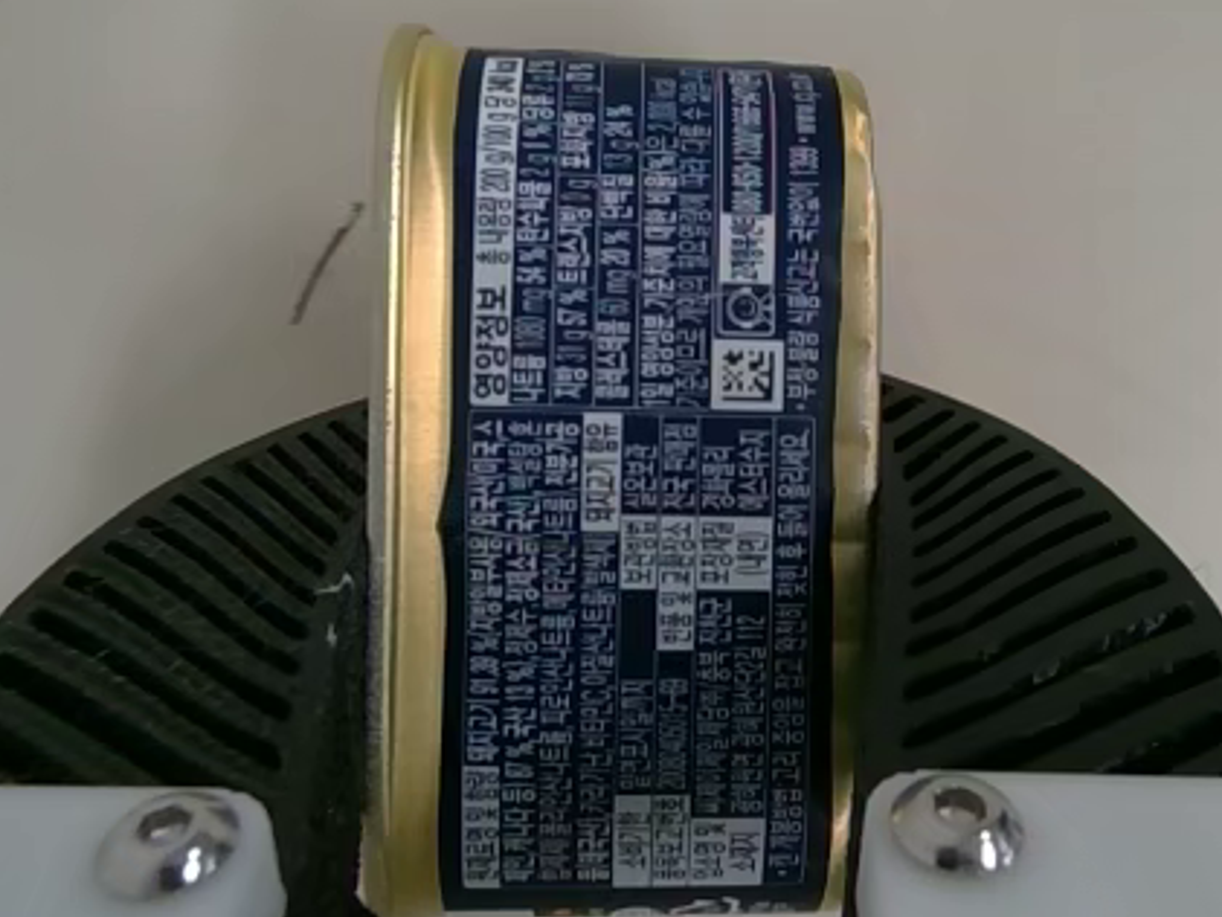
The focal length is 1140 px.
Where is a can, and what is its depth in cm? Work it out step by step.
Pixel: (628, 419)
Edge pixels: (612, 912), (635, 59)
Size in the image = √((635 - 612)² + (912 - 59)²) = 853 px
Physical size ≈ 8.1 cm
Distance = focal length × physical size / size in the image = 1140 × 8.1 / 853 = 10.8 cm
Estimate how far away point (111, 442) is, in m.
0.205
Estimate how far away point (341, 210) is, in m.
0.207
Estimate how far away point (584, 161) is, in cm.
10.7
